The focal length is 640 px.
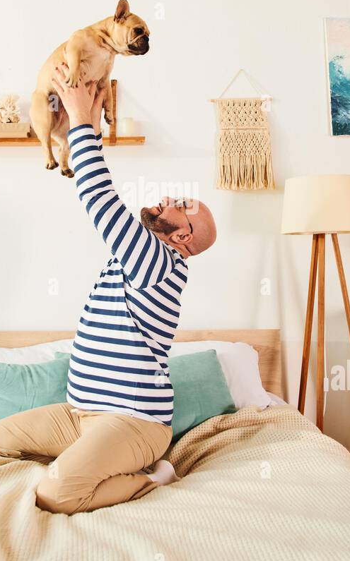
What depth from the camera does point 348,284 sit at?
9.77ft

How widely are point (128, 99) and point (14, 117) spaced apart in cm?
51

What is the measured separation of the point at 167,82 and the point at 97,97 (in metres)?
1.44

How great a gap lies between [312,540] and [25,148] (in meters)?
2.01

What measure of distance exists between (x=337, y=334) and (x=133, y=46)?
207cm

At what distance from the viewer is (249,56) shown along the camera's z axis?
2854 millimetres

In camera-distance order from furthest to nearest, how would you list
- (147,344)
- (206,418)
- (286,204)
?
(286,204), (206,418), (147,344)

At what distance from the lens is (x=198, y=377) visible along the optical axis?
2.24m

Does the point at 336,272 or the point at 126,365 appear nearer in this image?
the point at 126,365

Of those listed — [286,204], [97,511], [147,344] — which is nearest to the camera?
[97,511]

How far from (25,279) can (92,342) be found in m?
1.10

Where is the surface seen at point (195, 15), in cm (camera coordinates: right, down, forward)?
(9, -121, 282)

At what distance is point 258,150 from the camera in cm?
280

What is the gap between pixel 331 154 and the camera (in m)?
2.94

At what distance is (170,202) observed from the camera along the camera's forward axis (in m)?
1.87

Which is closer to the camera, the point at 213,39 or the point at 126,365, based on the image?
the point at 126,365

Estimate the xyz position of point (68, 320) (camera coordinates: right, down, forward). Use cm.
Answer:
(-47, 17, 280)

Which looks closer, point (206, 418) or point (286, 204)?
point (206, 418)

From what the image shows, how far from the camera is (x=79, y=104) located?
4.50 feet

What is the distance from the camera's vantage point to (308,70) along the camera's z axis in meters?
2.91

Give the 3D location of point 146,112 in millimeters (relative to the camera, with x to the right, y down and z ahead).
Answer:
(-127, -754, 2805)

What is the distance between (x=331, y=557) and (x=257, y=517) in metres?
0.21

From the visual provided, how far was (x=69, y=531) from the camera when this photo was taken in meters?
1.36
